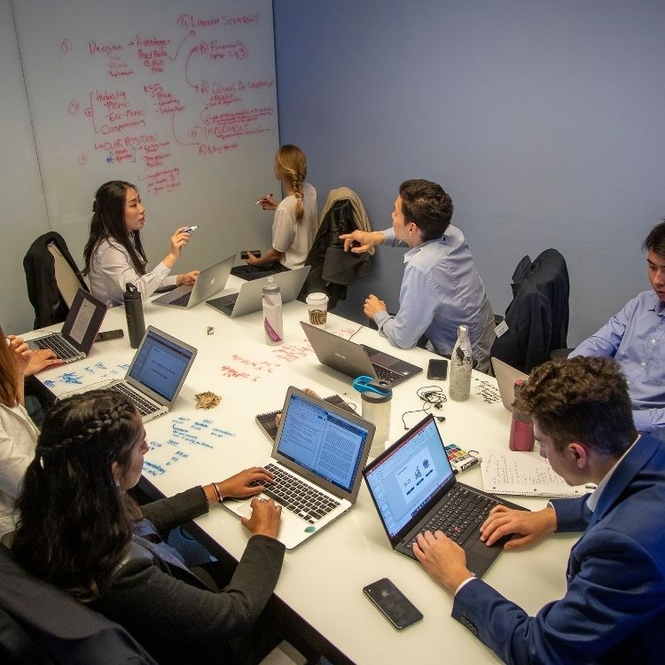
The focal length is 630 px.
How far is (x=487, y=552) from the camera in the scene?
4.97ft

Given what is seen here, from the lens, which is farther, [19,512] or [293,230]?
[293,230]

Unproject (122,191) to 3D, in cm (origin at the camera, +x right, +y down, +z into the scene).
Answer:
(-106, -71, 316)

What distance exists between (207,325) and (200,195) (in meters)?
1.75

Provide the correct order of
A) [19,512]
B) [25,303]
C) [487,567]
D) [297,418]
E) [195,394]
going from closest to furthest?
[19,512] < [487,567] < [297,418] < [195,394] < [25,303]

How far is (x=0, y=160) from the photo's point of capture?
135 inches

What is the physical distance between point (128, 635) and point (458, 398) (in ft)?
4.57

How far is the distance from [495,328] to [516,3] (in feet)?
5.46

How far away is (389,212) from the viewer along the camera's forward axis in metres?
4.13

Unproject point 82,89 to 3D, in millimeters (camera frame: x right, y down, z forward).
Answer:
(-1449, -1408, 3625)

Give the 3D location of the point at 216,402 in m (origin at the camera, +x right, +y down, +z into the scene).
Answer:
(-0.41, 0.25, 2.23)

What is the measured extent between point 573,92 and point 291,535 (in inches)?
102

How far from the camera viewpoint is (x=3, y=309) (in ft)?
12.0

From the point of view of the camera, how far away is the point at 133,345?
2.70 m

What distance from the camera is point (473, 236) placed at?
3.72m

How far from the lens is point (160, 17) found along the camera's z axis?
151 inches

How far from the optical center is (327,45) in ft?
13.6

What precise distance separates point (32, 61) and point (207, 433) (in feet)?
8.41

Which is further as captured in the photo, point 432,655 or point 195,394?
point 195,394

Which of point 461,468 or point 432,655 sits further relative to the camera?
point 461,468

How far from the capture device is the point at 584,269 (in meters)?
3.27

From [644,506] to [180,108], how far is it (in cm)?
378

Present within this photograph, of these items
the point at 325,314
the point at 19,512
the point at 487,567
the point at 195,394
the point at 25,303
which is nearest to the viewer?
the point at 19,512
